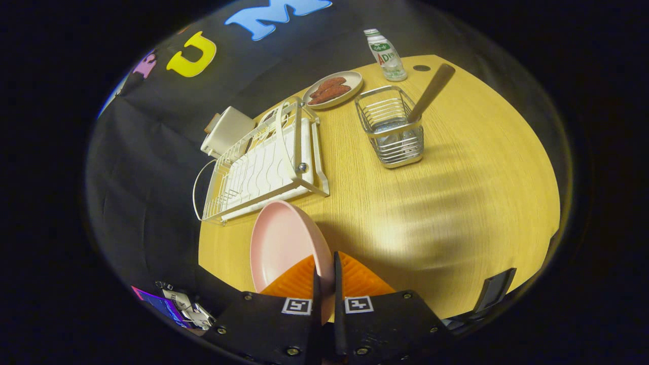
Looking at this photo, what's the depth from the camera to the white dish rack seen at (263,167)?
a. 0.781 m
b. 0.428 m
b. 0.428 m
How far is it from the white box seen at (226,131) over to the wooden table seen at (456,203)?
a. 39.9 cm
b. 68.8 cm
b. 68.8 cm
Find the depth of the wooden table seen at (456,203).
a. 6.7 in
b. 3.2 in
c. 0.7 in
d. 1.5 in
a. 6.7 in
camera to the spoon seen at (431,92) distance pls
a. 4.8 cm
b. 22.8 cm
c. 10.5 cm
c. 10.5 cm
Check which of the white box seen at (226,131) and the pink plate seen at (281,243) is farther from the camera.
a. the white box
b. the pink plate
a. the white box
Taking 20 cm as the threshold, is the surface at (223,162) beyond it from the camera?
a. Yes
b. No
a. Yes
